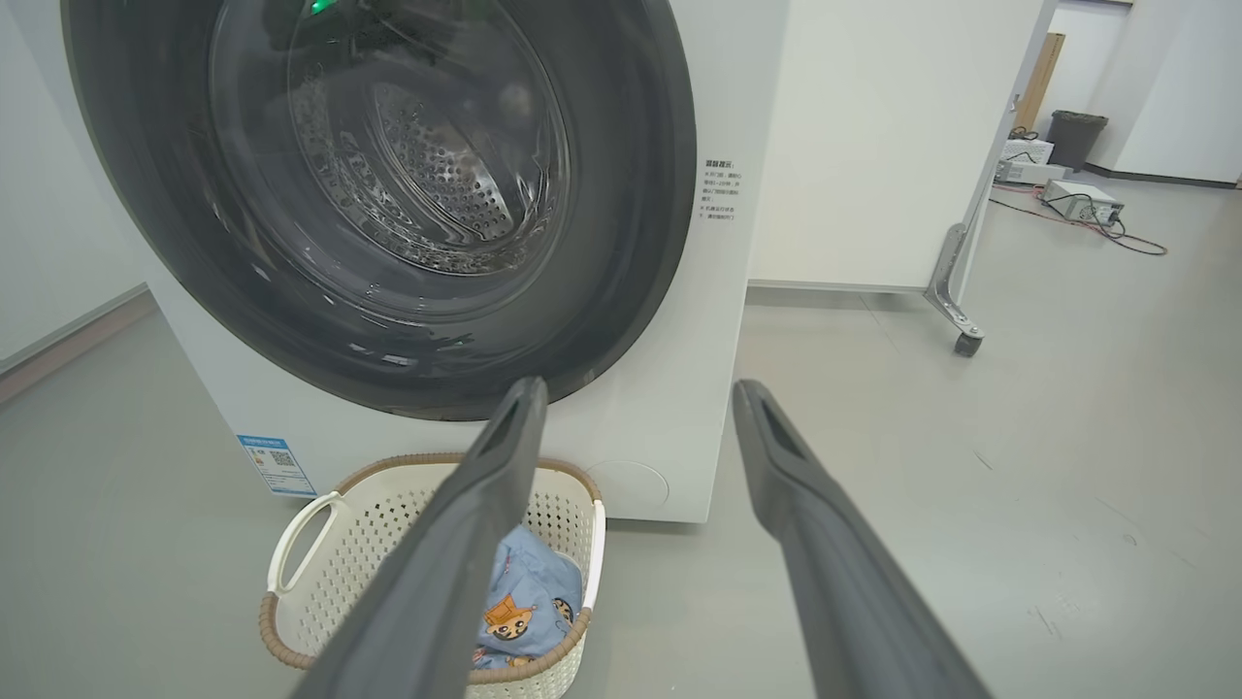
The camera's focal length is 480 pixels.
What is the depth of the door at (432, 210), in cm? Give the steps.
Physical span ≈ 41.3 cm
Opposite edges: (127, 210), (690, 210)
Span in the image = 690 − 127 = 563 px
Depth = focal length × physical span / span in the image = 480 × 41.3 / 563 = 35.2 cm
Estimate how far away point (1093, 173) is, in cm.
239.2
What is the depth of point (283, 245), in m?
0.396
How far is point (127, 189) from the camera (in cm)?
32.8
